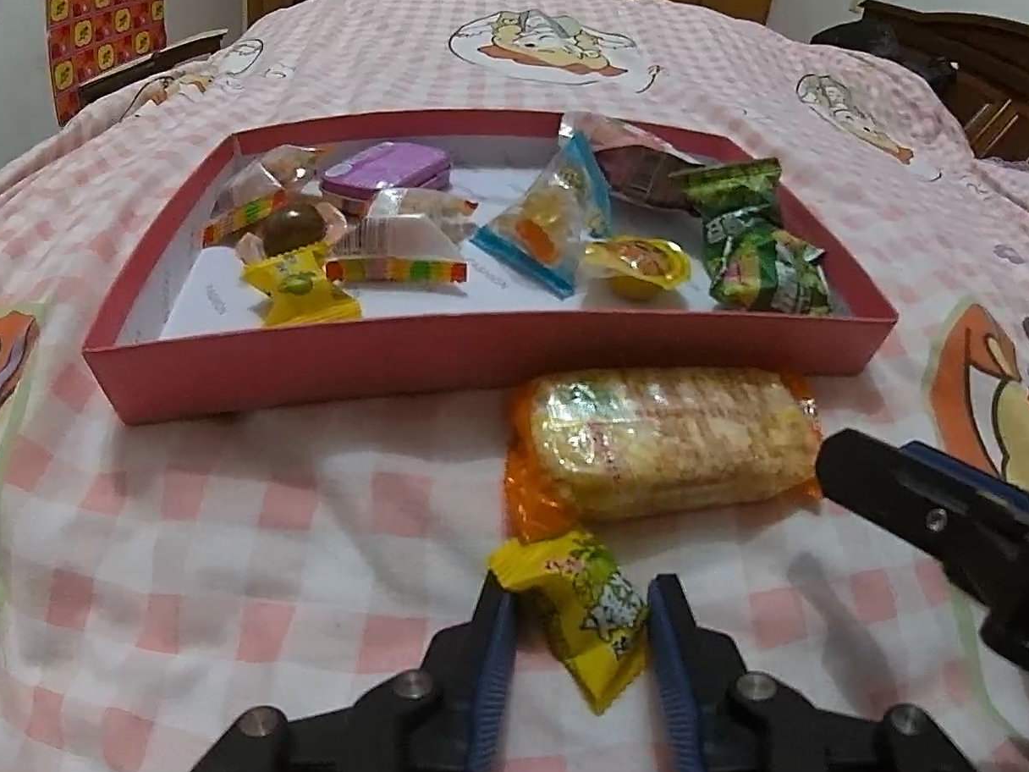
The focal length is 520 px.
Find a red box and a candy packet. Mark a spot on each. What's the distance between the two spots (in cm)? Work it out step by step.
Red box: at (150, 377), depth ~ 10.6 cm
Candy packet: at (568, 580), depth ~ 10.8 cm
Gap across the image ~ 12.6 cm
Depth gap = 10.8 - 10.6 = 0.2 cm
Total distance = sqrt(gap across the image**2 + depth gap**2) = sqrt(12.6**2 + 0.2**2) = 12.6 cm
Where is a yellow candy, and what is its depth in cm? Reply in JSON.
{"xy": [295, 282], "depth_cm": 13.8}
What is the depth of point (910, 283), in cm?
23.5
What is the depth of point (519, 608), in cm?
11.4
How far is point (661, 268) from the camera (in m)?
0.173
